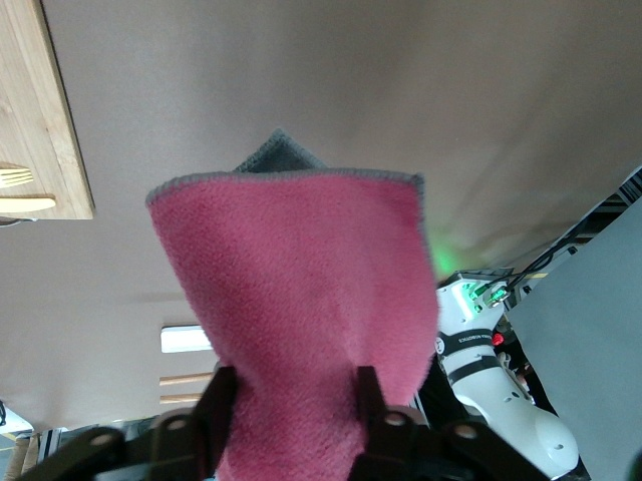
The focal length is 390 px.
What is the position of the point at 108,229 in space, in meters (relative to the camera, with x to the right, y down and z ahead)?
(-0.292, -0.016, 0.524)

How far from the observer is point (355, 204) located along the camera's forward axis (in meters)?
0.19

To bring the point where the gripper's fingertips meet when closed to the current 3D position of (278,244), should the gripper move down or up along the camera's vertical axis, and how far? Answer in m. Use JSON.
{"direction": "up", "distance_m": 0.059}

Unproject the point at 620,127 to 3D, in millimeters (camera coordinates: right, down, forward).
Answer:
(447, -172, 579)

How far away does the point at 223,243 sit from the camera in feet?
0.48

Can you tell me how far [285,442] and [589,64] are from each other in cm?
55.8

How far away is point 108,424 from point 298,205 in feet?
4.47

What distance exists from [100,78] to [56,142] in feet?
0.27

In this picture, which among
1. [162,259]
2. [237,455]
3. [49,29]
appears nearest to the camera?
[237,455]

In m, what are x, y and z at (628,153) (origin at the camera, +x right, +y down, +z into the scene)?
(0.505, -0.146, 0.637)

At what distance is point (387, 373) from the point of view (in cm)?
17.2

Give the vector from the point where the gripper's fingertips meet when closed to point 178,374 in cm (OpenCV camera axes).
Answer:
(-36.2, 28.0, 82.7)

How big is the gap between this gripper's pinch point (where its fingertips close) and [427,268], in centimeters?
8.9

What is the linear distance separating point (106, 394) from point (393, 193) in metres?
1.09

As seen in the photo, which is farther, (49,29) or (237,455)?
(49,29)

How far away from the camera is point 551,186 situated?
0.67 metres

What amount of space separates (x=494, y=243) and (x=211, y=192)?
2.441 ft

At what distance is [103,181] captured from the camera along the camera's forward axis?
1.509 ft

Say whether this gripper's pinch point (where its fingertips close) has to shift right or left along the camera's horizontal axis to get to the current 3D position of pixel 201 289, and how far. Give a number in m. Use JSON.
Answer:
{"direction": "left", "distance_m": 0.036}

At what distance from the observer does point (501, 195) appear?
65.9 centimetres

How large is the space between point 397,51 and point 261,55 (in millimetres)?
143

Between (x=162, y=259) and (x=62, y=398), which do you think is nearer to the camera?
(x=162, y=259)

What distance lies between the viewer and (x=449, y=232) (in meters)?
0.72

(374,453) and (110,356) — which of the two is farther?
(110,356)

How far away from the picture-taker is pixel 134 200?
1.621 ft

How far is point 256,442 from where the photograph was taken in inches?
5.47

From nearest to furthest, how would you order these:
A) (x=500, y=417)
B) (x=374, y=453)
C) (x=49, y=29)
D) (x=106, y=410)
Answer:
(x=374, y=453), (x=49, y=29), (x=500, y=417), (x=106, y=410)
